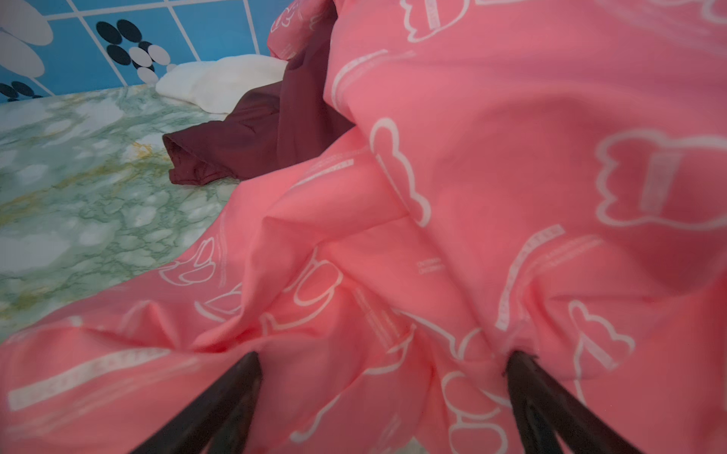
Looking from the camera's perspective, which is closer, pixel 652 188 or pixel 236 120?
pixel 652 188

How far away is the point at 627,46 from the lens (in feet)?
0.215

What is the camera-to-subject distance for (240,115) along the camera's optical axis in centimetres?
28.4

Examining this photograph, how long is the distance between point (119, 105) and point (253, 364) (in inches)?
16.63

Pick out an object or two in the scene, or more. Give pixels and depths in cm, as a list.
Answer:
- dark maroon cloth (252,141): 25.3 cm

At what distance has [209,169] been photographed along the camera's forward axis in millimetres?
250

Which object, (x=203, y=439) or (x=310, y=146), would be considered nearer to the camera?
(x=203, y=439)

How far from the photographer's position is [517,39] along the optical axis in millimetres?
77

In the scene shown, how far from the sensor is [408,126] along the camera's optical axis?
0.077m

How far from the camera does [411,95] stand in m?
0.078

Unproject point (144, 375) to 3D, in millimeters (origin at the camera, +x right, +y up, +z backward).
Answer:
(-79, -48, -84)

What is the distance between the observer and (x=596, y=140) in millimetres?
63

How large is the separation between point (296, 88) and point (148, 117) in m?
0.257

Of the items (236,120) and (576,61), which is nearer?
(576,61)

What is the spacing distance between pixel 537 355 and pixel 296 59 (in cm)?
23.2

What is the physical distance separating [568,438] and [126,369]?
131 mm

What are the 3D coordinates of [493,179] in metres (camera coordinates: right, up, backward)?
(0.033, 0.012, -0.076)

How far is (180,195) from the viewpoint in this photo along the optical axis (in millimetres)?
247
